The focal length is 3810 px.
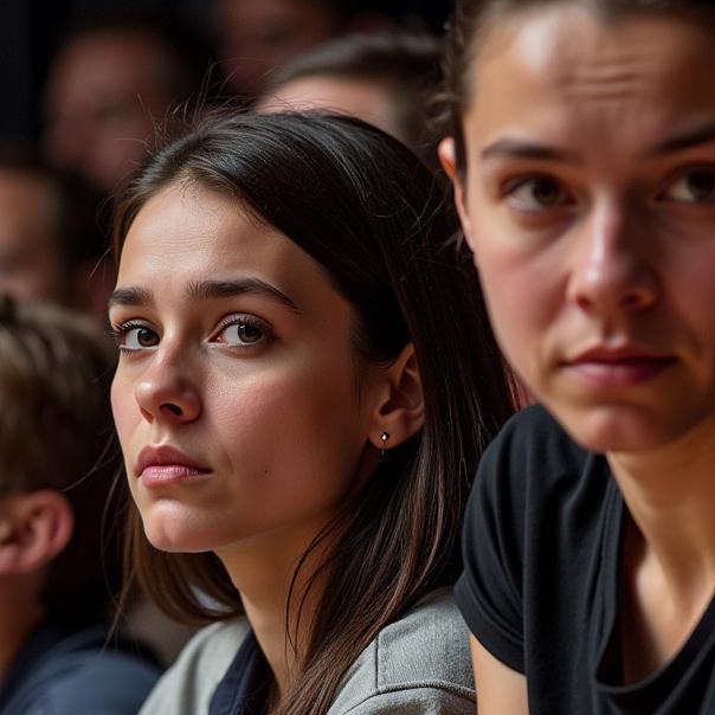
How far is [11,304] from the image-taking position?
469 cm

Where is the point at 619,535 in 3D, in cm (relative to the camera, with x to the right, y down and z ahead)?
(17, 12, 248)

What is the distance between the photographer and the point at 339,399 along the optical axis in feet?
10.4

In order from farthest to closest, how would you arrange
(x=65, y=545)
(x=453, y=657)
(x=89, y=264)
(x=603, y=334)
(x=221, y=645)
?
1. (x=89, y=264)
2. (x=65, y=545)
3. (x=221, y=645)
4. (x=453, y=657)
5. (x=603, y=334)

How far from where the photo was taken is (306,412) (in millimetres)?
3115

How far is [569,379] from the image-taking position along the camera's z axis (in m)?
2.19

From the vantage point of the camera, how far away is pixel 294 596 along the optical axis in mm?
3207

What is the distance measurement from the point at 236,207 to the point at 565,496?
0.67 metres

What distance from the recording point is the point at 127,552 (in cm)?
373

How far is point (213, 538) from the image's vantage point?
10.0 feet

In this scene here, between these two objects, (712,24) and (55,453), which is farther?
(55,453)

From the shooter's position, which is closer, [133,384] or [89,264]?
[133,384]

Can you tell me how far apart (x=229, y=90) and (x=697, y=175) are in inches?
198

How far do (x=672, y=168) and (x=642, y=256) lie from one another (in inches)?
2.0

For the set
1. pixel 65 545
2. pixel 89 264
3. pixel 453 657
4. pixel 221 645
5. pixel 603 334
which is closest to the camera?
pixel 603 334

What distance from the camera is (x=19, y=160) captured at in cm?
664

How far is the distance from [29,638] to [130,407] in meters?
1.31

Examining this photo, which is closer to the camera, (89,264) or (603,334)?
(603,334)

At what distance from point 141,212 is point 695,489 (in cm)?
111

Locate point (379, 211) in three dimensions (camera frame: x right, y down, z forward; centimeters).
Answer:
(2, -12, 325)

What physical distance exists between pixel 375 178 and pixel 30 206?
323cm

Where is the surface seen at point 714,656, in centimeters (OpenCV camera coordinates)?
(21, 18, 229)

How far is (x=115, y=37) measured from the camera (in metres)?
7.49
